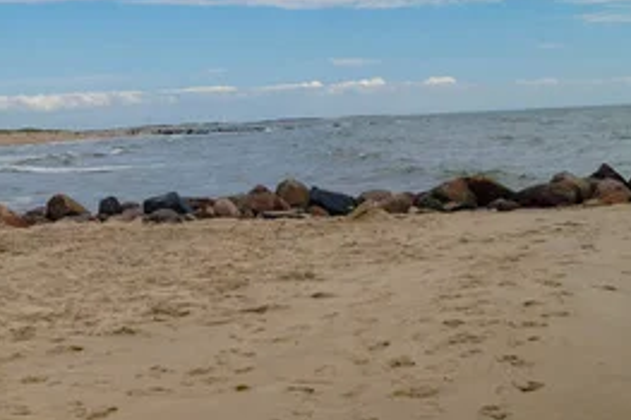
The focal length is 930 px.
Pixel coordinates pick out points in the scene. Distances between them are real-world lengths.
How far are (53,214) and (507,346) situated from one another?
13020 millimetres

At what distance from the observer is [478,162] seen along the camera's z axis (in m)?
32.6

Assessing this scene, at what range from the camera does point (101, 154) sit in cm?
5226

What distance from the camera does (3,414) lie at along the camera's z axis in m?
5.67

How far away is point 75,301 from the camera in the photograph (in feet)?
29.9

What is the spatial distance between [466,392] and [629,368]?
1.15 metres

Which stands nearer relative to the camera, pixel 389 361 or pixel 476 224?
pixel 389 361

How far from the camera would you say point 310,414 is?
18.1ft

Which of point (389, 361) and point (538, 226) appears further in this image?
point (538, 226)

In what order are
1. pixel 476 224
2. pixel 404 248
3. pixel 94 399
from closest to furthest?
pixel 94 399
pixel 404 248
pixel 476 224

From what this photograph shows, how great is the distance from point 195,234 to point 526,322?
8055 millimetres

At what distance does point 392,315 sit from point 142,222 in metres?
9.71

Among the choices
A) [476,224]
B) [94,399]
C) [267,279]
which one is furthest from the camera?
[476,224]

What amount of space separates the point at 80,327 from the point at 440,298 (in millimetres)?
3169

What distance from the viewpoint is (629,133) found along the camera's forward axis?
5067 cm

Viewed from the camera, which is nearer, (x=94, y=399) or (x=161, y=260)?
(x=94, y=399)

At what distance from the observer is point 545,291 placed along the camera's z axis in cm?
854

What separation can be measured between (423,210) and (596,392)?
479 inches

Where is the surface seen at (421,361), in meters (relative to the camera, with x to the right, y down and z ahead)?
(0.70, 1.02, 6.47)

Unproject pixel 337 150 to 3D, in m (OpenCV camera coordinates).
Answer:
(1.02, -3.01, 46.46)

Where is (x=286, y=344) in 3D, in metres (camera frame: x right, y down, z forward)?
(-0.23, 1.02, 7.15)

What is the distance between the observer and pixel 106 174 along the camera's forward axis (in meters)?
33.0

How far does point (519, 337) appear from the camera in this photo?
6.96 meters
